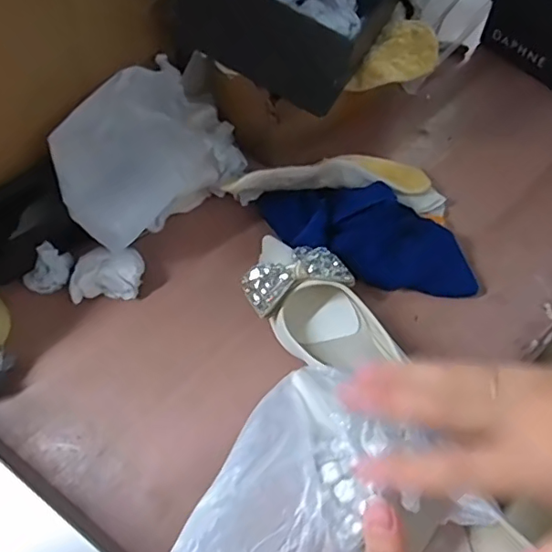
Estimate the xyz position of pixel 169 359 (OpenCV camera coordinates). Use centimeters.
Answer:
(-9.4, 7.4, 49.5)

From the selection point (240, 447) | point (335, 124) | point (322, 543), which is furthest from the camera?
point (335, 124)

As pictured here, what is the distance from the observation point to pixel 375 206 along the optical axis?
52.4cm

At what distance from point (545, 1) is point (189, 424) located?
1.839 ft

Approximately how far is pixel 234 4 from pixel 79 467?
386 mm

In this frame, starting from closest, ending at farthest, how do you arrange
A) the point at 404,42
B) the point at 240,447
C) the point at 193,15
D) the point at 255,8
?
the point at 240,447 < the point at 255,8 < the point at 193,15 < the point at 404,42

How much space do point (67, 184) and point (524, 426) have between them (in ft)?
1.313

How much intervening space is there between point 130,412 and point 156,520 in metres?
0.090

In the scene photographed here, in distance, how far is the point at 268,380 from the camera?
0.483m

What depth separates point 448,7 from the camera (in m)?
0.646

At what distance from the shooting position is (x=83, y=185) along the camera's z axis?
0.484 meters

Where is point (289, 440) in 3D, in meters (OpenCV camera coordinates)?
(0.007, 0.084, 0.288)

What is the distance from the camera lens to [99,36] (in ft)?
1.579

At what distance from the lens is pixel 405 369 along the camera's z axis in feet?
0.852

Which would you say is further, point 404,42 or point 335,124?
point 335,124

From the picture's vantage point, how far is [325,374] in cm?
31.9

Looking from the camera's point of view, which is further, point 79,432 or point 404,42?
point 404,42

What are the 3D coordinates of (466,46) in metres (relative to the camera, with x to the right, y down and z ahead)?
(0.233, -0.280, 0.689)

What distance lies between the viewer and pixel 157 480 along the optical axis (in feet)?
1.444

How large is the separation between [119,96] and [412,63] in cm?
27.2

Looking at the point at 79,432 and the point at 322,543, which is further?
the point at 79,432

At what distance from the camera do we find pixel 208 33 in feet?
1.593

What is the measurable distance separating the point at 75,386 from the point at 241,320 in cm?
15.3
